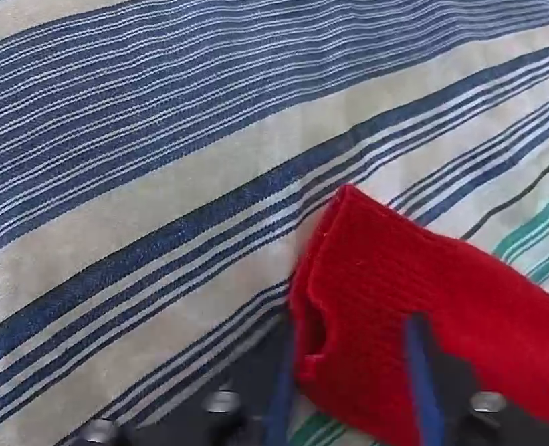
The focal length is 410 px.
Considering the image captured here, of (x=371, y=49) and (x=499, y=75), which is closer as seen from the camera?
(x=371, y=49)

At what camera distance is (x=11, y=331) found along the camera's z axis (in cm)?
7.9

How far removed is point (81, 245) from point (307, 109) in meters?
0.078

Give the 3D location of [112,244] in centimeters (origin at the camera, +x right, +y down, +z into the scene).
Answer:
(-3.9, 0.5, 9.5)

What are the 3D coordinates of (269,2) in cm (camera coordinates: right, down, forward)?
(-0.5, -7.5, 12.7)

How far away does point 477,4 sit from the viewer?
0.574ft

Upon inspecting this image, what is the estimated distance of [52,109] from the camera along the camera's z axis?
92 millimetres

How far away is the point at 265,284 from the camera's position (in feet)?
0.364

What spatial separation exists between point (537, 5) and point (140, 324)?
0.291 meters

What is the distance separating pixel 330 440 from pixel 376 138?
99 mm

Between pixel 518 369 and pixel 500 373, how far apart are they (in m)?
0.011

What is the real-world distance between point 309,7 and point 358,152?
5.7 cm

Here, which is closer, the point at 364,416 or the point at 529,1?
the point at 364,416

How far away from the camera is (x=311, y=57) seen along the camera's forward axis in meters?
0.131

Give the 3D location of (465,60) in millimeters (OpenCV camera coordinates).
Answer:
(84, -74, 162)

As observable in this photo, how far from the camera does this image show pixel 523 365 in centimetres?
12.7

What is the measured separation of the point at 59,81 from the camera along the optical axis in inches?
3.67

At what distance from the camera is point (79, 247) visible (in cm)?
9.1

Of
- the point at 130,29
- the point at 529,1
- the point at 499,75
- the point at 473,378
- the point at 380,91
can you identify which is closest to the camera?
the point at 473,378

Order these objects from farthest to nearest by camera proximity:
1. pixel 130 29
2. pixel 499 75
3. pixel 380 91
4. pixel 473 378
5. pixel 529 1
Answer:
pixel 529 1
pixel 499 75
pixel 380 91
pixel 130 29
pixel 473 378

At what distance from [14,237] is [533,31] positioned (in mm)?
272

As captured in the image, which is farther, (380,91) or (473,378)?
(380,91)

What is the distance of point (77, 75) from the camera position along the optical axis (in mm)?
96
